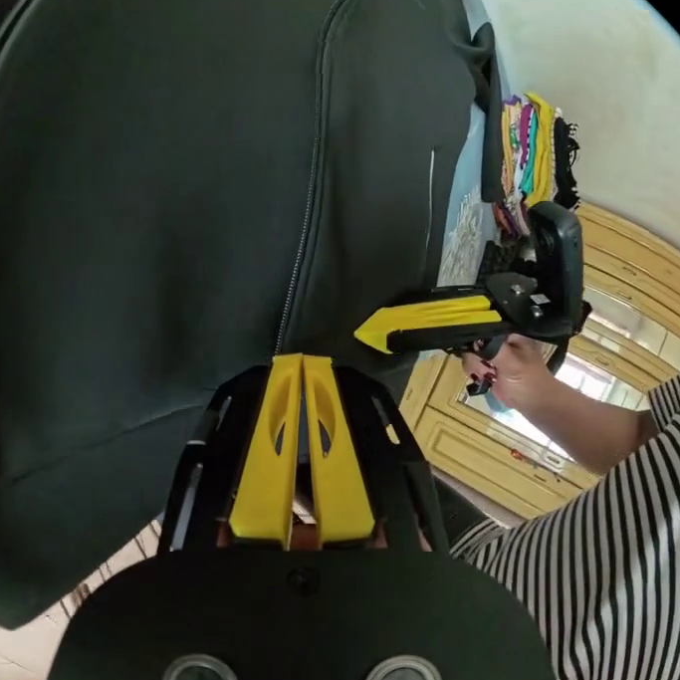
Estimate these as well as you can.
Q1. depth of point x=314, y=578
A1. 0.043 metres.

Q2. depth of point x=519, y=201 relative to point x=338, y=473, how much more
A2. 0.597 metres.

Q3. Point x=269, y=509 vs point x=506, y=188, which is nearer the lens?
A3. Point x=269, y=509.

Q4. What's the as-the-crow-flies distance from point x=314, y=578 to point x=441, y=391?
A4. 1.977 metres.

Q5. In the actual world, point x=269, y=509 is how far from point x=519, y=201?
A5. 0.920 metres.

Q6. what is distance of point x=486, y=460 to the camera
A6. 1.726 metres.

